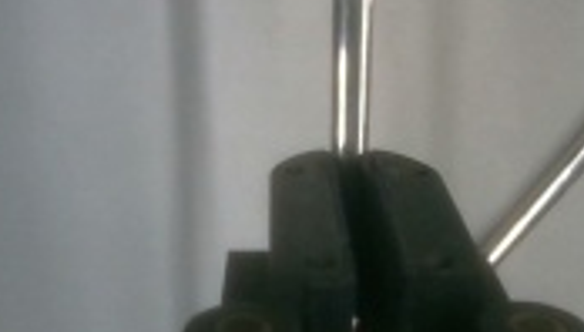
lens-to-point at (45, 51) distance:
0.16 meters
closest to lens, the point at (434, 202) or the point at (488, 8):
the point at (434, 202)
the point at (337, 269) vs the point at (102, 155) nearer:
the point at (337, 269)
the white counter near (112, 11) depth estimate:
0.16 meters
